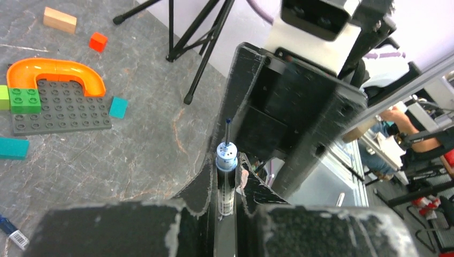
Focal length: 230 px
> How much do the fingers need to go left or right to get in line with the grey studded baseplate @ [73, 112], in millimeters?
Left 254 millimeters
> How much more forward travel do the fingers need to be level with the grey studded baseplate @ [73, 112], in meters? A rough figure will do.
0.18 meters
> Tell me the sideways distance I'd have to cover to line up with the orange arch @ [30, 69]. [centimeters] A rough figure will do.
Left 30 centimeters
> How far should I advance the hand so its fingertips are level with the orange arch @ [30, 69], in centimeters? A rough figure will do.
22 centimeters
